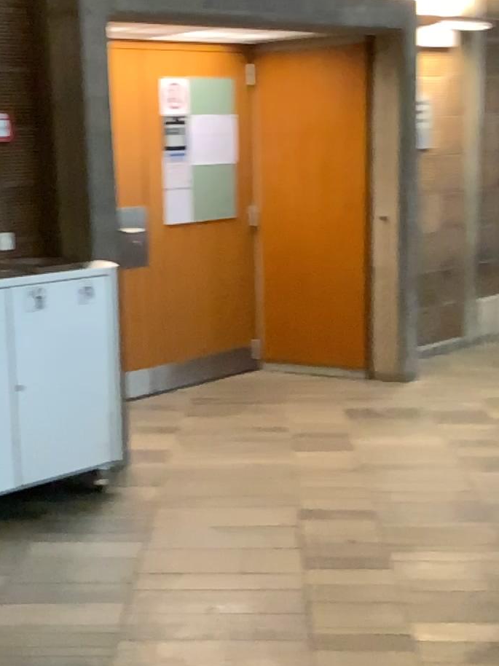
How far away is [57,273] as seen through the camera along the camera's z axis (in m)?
4.94

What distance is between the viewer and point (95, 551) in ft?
14.2

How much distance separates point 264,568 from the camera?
4.15m

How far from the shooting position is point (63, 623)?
3688 mm

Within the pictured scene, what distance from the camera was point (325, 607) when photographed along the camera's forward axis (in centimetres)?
381

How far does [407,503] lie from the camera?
16.0 ft

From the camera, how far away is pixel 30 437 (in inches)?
192
